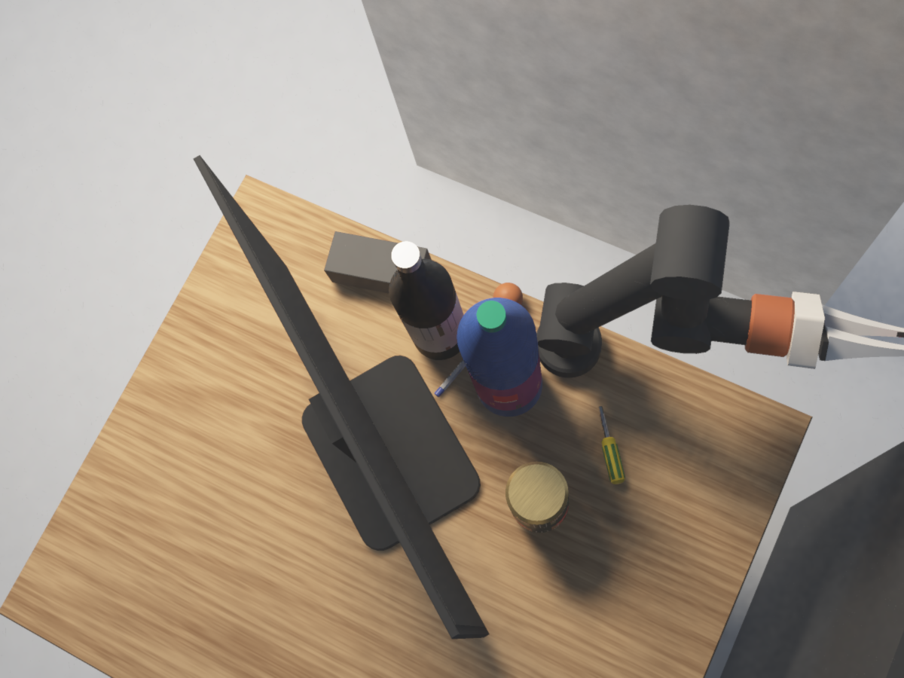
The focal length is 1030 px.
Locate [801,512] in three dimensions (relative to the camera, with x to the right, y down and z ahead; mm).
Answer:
(601, 299, 1778)

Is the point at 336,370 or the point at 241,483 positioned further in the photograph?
the point at 241,483

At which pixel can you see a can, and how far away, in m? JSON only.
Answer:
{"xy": [538, 496], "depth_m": 1.208}

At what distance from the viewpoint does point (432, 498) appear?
132.2 centimetres

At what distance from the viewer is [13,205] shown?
2.290 metres

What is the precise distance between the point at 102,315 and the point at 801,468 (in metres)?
1.452

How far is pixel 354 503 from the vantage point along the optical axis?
1.332 metres

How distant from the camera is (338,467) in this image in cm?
134.7

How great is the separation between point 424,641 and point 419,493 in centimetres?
18.2

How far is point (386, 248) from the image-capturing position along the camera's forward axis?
4.524 ft

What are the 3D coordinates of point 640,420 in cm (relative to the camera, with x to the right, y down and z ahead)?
(24.3, 10.5, 132.9)

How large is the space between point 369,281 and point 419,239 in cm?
79.0

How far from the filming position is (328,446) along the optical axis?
53.40 inches

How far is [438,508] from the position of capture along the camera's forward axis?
1.318 metres

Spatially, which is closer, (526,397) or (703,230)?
(703,230)

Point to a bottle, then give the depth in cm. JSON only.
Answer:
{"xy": [502, 355], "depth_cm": 110.8}

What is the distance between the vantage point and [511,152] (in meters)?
1.909

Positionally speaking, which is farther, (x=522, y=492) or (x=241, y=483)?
(x=241, y=483)

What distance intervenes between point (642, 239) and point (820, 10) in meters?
0.876
